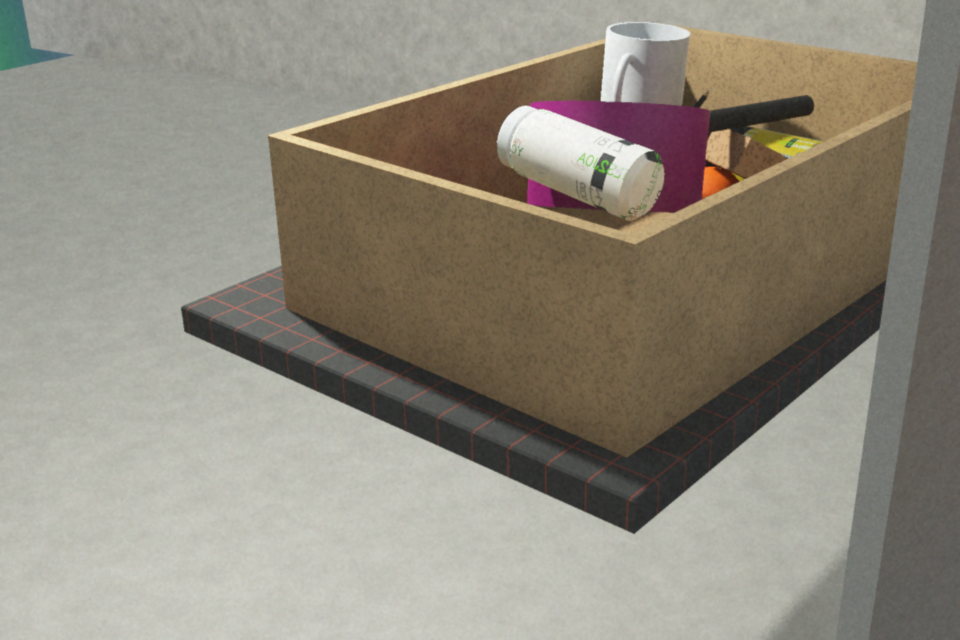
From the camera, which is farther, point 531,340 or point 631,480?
point 531,340

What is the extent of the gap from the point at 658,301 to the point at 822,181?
0.772ft

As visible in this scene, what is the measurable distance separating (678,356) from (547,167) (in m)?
0.21

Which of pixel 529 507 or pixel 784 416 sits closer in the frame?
pixel 529 507

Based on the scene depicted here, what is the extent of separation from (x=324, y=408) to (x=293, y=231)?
4.975 ft

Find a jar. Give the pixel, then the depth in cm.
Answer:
[581,162], 96.7 cm

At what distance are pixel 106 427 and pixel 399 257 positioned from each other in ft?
5.61

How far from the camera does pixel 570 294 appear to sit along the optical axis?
0.85 metres

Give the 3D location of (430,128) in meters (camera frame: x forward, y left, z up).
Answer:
(1.167, 0.049, 0.191)

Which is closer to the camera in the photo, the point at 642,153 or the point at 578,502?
the point at 578,502

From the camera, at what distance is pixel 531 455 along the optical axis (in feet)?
2.85

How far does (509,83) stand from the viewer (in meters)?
1.24

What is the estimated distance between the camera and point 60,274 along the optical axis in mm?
3243

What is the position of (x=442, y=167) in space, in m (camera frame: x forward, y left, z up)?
(1.196, 0.038, 0.156)

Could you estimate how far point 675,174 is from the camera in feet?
3.43

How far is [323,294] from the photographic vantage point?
106.1cm

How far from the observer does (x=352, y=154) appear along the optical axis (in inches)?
38.65

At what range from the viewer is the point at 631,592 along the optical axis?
1963 mm
